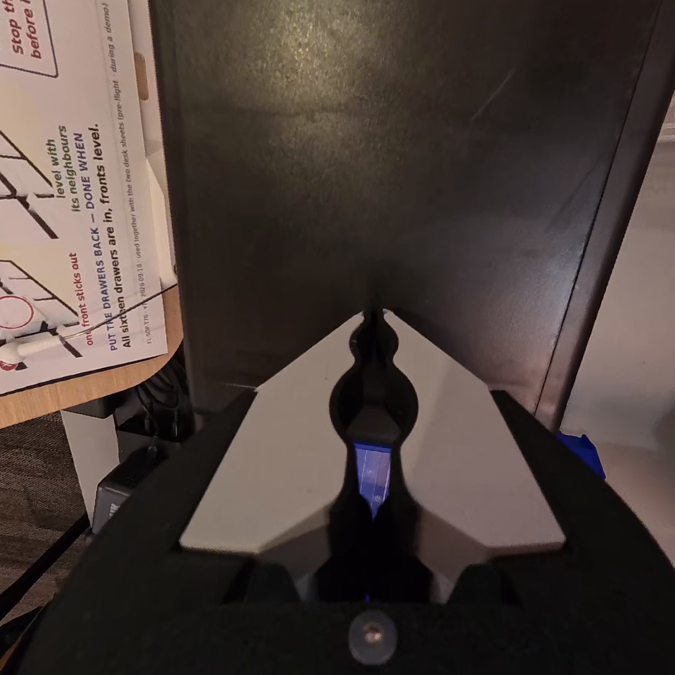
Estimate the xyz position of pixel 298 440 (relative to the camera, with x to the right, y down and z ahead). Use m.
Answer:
(-0.007, 0.022, 0.084)

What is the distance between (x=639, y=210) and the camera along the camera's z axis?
30.4cm

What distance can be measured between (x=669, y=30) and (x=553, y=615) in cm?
15.0

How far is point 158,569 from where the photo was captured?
0.062m

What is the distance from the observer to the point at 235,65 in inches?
5.27

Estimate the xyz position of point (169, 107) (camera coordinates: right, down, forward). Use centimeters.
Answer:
(-5.3, -7.4, 14.3)

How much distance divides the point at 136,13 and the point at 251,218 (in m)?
0.146

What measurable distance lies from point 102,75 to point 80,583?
9.02 inches

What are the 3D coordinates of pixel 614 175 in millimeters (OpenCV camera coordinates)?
(88, -51, 121)

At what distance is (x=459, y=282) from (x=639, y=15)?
8.7 centimetres

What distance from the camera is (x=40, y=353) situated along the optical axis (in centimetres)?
22.6

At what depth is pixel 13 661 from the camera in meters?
0.973

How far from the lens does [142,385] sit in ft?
1.446

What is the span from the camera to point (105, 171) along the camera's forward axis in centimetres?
22.2

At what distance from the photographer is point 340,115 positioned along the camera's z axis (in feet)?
0.432

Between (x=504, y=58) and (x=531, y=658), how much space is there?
0.142m

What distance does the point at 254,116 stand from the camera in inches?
5.42
